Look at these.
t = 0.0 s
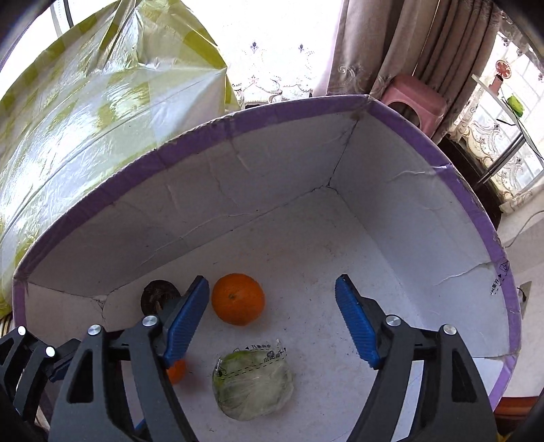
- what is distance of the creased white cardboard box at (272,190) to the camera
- That's 17.5 cm.
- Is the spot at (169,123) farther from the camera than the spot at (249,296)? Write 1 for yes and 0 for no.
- 0
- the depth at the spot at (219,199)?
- About 14.6 cm.
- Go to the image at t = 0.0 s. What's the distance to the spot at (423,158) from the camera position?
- Roughly 11.3 cm.
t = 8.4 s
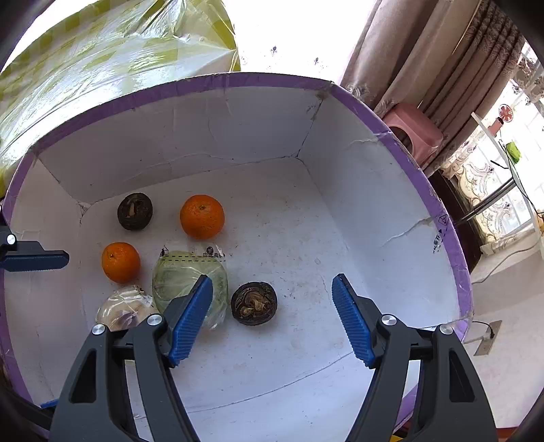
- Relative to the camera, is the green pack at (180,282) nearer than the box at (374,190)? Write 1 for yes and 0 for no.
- 1
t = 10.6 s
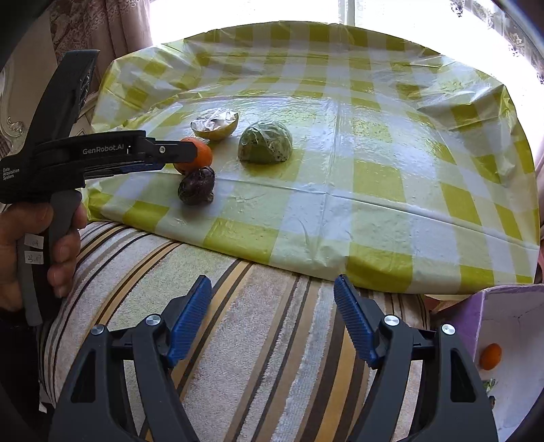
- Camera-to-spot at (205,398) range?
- It's about 7.4 cm away.
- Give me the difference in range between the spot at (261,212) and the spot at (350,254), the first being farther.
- My estimate is 3.0 cm.
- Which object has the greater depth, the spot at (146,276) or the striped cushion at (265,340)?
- Looks like the spot at (146,276).
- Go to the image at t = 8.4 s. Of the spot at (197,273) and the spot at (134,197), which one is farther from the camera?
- The spot at (134,197) is more distant.
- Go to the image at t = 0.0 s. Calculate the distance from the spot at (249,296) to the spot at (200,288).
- I'd say 5.1 cm.
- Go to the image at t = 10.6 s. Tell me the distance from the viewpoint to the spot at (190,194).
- About 16.9 cm from the camera.
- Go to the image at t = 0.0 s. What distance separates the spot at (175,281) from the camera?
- Somewhere near 17.1 cm.
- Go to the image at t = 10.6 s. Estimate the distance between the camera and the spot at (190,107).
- Maybe 34.7 cm.
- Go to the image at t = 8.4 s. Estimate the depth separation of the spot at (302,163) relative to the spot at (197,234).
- Depth difference is 7.9 cm.
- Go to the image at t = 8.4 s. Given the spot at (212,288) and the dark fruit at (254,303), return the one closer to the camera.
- It's the spot at (212,288).
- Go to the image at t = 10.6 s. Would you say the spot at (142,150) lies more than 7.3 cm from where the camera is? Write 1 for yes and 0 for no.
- 1
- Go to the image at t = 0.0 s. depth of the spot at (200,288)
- About 9.8 cm from the camera.
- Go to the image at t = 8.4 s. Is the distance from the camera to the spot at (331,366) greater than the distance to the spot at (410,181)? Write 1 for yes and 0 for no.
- 1
